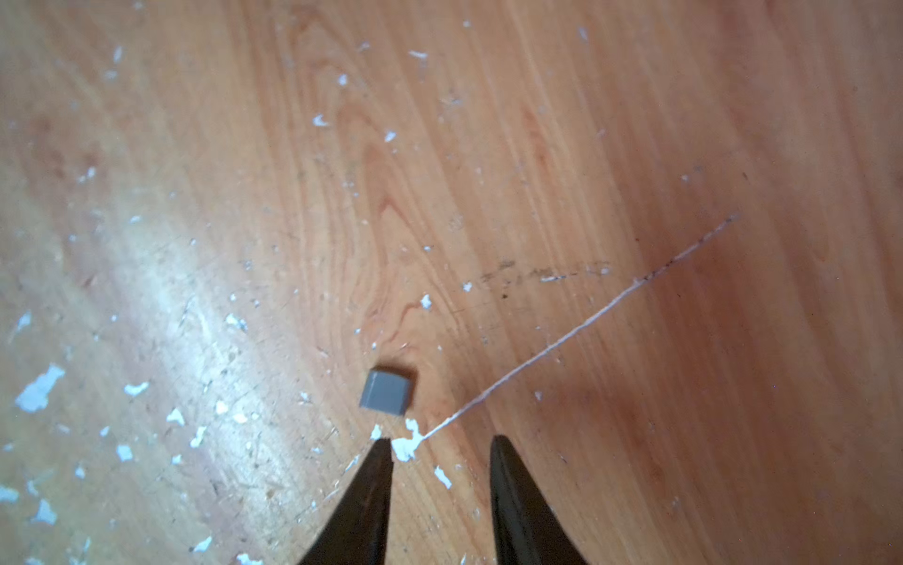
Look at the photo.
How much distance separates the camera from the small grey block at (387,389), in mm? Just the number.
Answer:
130
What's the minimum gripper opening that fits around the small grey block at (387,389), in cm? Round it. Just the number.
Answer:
2
